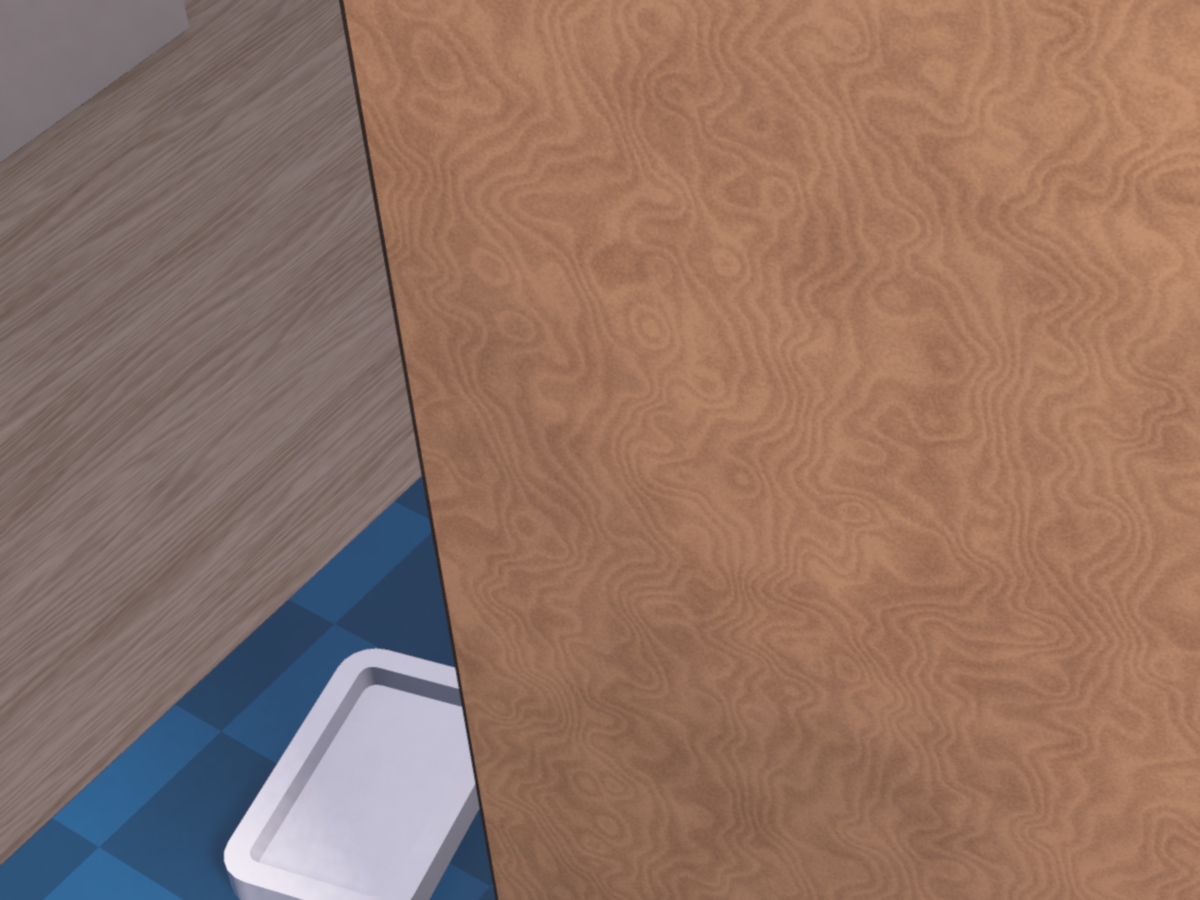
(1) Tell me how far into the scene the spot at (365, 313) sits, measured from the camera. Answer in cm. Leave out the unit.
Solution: 201
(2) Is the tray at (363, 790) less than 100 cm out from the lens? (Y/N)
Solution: Y.
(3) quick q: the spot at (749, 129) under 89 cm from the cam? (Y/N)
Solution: Y.
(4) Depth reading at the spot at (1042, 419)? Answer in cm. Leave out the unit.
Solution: 42
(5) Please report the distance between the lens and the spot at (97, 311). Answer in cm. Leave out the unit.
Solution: 204
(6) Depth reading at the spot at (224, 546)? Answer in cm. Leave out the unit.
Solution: 183
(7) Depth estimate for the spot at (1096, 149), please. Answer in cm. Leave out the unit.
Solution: 38
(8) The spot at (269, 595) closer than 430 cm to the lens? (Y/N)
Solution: Y.
